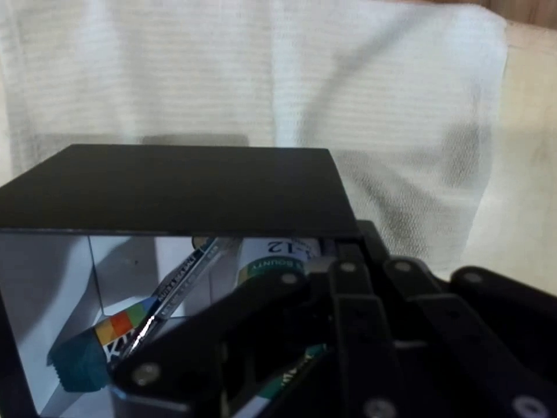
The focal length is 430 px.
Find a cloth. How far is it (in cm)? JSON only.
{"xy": [169, 69], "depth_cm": 29.3}
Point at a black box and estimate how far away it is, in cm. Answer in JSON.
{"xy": [152, 188], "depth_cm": 17.9}
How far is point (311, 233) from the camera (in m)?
0.146
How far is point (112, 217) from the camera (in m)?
0.149
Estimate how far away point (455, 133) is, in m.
0.329
